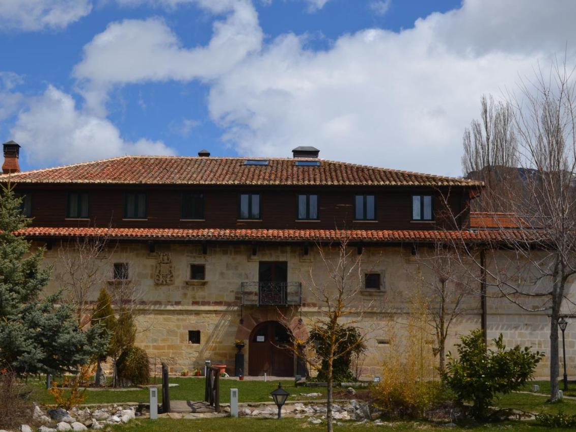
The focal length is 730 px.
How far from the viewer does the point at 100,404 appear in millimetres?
18956

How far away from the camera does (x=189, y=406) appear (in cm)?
1963

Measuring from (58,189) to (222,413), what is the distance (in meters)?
14.5

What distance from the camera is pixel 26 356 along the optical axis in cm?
1810

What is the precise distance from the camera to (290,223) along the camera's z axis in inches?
1154

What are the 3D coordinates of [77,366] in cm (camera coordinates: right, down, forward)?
(-567, 405, 1951)

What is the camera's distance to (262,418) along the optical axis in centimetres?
1835

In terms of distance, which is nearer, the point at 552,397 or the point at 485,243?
the point at 552,397

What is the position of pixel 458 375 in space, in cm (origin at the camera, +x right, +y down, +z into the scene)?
(416, 390, 1788)

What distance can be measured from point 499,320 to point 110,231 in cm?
1541

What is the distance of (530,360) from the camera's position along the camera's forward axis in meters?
18.2

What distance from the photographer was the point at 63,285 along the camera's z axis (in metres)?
27.3

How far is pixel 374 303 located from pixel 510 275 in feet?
17.4

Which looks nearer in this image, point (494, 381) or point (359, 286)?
point (494, 381)

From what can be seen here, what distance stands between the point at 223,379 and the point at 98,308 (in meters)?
5.06

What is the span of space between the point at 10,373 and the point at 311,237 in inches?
511

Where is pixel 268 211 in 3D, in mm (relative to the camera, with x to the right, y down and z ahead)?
(-782, -175, 29413)

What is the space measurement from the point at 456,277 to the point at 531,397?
682cm

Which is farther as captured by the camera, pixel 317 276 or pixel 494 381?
pixel 317 276

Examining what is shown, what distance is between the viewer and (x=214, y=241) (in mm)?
28099

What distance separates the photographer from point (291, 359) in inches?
1117
